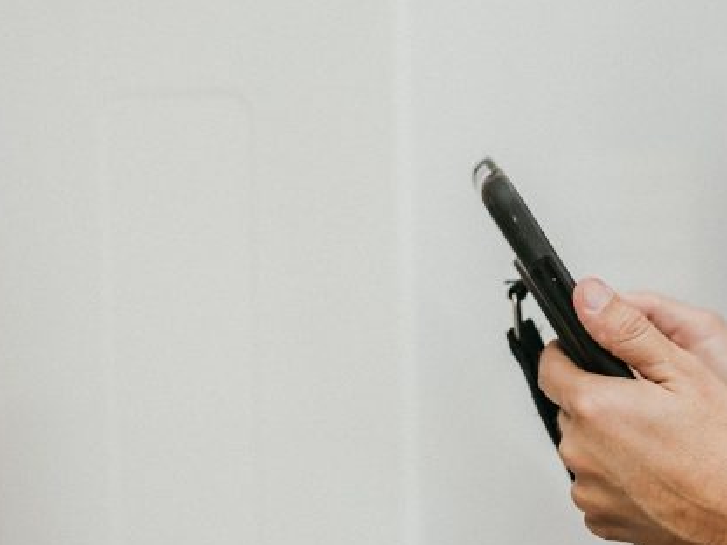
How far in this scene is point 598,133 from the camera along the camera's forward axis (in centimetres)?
124

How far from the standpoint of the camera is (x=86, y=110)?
3.90ft

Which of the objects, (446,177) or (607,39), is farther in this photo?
(607,39)

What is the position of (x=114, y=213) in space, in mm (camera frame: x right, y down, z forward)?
(-194, -47, 1182)

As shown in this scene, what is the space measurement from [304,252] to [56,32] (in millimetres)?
295

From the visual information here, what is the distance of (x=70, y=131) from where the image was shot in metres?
1.20

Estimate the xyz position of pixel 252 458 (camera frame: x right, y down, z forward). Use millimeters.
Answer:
(-82, 138, 1131)

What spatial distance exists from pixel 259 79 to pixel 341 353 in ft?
0.68

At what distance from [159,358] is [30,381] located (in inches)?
5.8

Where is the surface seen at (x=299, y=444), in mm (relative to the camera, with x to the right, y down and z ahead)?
(-45, 125, 1099)

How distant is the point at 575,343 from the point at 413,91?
0.71 feet

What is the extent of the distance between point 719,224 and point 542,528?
15.9 inches

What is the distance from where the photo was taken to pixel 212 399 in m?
1.15

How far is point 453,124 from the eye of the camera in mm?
1060

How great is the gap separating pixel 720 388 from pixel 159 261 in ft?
1.48

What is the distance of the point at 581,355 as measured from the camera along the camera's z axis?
944 millimetres

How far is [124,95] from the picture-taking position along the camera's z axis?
116 cm

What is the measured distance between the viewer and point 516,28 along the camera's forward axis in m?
1.13

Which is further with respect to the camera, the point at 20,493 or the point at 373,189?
the point at 20,493

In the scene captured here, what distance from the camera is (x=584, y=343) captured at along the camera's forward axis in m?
0.94

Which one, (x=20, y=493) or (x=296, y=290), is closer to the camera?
(x=296, y=290)
